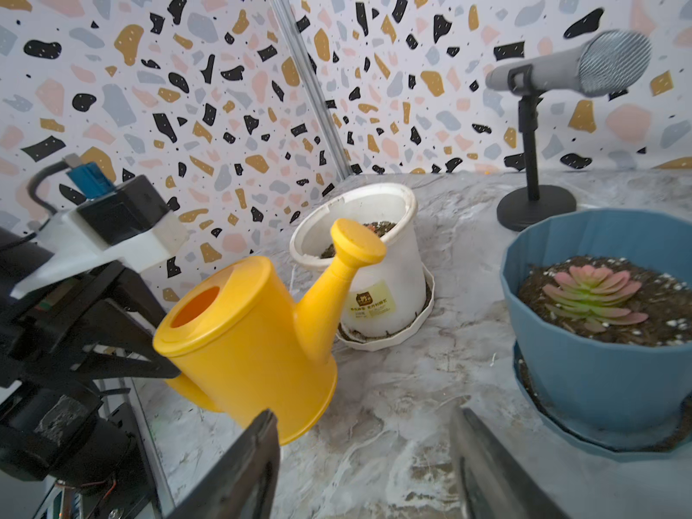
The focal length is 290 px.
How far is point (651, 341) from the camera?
18.0 cm

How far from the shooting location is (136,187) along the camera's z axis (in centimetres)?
18.3

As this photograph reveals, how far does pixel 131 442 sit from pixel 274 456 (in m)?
0.45

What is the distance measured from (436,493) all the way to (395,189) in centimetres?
30.5

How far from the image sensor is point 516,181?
0.53 m

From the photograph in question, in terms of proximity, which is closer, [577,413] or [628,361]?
[628,361]

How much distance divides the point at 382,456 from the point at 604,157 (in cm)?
58.1

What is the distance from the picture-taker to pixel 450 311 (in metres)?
0.38

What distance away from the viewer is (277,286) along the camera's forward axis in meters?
0.22

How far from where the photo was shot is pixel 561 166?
1.749ft

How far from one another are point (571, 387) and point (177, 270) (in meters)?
0.76

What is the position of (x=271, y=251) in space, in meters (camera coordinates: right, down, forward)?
(-0.182, -0.020, 0.739)

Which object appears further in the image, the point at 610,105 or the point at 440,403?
the point at 610,105

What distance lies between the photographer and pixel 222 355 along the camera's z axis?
0.648ft

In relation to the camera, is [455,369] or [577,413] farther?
[455,369]

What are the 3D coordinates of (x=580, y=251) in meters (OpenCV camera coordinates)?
(0.219, -0.007, 0.255)

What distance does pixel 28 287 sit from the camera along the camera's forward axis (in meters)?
0.19

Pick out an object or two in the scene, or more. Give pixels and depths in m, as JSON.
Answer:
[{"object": "yellow watering can", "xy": [249, 341], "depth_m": 0.200}, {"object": "succulent", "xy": [593, 291], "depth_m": 0.209}]
